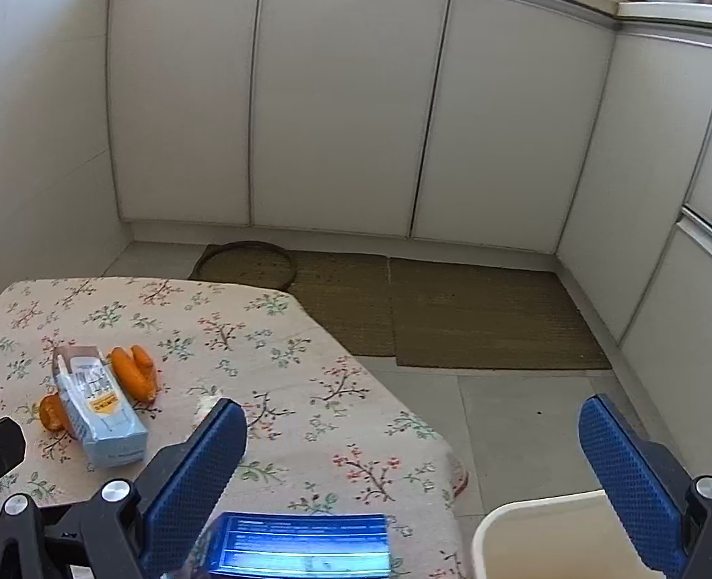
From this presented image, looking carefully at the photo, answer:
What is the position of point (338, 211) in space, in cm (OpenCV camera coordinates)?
(-4.5, -18.9, 99.4)

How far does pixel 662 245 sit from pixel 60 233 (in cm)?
122.8

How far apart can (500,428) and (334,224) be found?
0.616 metres

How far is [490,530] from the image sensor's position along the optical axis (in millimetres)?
271

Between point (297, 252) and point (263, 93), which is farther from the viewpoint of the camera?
point (297, 252)

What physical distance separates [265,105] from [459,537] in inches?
34.56

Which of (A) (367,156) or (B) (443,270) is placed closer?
(A) (367,156)

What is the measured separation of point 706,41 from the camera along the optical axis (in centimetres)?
41.1

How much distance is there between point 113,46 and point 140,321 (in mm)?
785

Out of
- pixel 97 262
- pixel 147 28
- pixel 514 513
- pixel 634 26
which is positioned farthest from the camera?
pixel 97 262

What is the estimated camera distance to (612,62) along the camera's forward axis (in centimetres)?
72.0

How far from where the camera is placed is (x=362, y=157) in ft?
2.996

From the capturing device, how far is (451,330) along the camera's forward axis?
2.864ft

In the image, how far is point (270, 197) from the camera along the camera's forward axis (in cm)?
97.7

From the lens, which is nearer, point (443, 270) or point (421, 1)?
point (421, 1)

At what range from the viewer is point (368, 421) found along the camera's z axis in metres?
0.364

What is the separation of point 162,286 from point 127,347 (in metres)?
0.108

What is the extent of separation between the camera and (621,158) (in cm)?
71.5

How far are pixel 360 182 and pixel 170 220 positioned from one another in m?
0.527

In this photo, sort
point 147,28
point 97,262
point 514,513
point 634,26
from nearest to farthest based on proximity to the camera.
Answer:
point 514,513 → point 634,26 → point 147,28 → point 97,262

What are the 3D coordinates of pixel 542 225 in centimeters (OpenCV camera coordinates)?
(47.9, -16.8, 98.6)

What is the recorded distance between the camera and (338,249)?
1.079m

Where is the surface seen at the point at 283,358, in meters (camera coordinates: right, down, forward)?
(-0.074, 0.069, 0.411)
